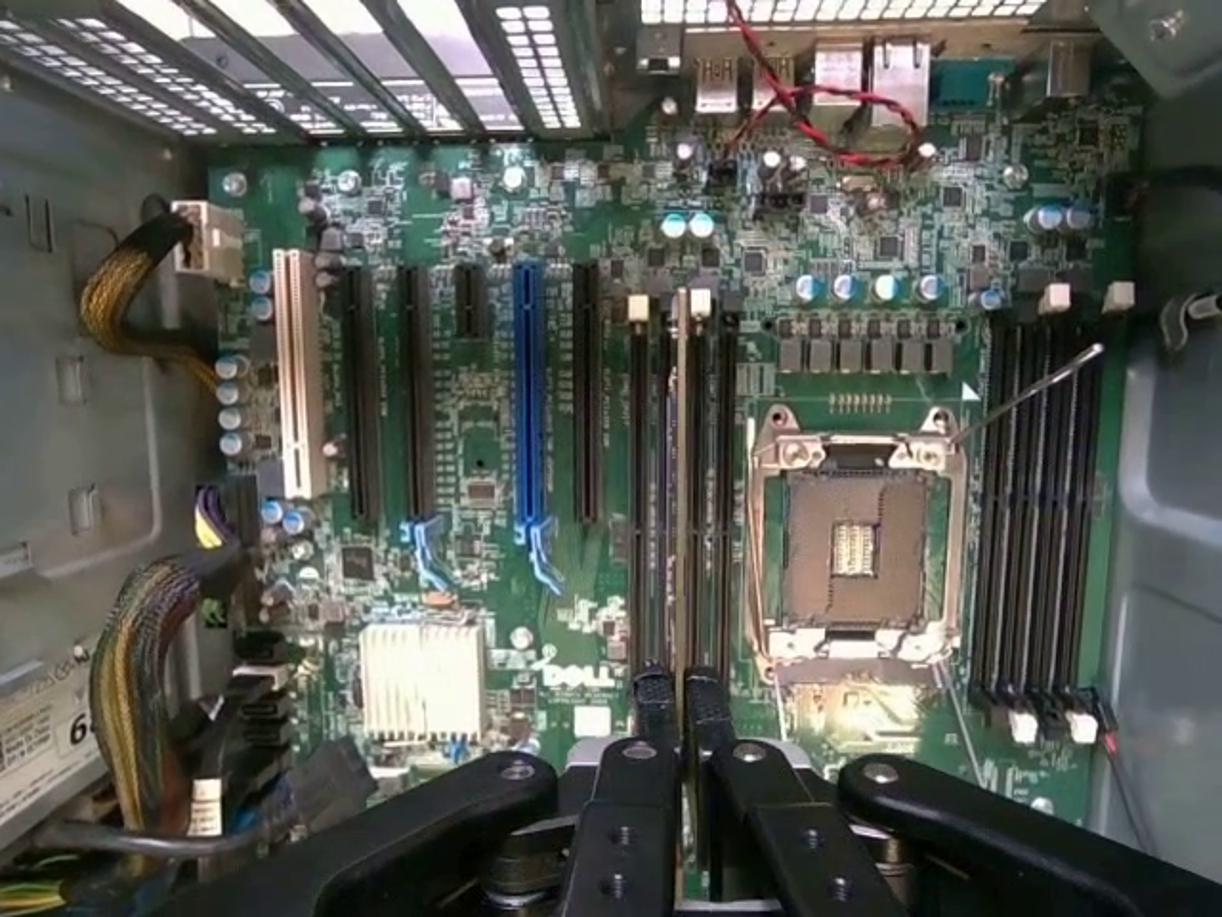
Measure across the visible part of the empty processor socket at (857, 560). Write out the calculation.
Physical size ≈ 8.5 cm
Edges: (857, 434), (857, 673)
Size in pixels = 673 − 434 = 239 px
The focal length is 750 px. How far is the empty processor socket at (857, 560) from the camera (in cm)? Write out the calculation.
Depth = focal length × physical size ÷ size in pixels = 750 × 8.5 ÷ 239 = 26.7 cm
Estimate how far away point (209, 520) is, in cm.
24.4
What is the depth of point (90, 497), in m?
0.220
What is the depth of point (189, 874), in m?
0.247
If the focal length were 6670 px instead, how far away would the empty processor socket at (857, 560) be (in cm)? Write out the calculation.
Depth = focal length × physical size ÷ size in pixels = 6670 × 8.5 ÷ 239 = 237.2 cm
